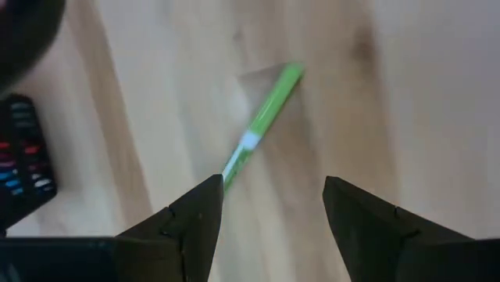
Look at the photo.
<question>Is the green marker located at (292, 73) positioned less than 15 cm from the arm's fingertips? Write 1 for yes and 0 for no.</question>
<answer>1</answer>
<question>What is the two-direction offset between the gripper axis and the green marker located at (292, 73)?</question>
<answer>right 1.5 cm, then up 4.3 cm</answer>
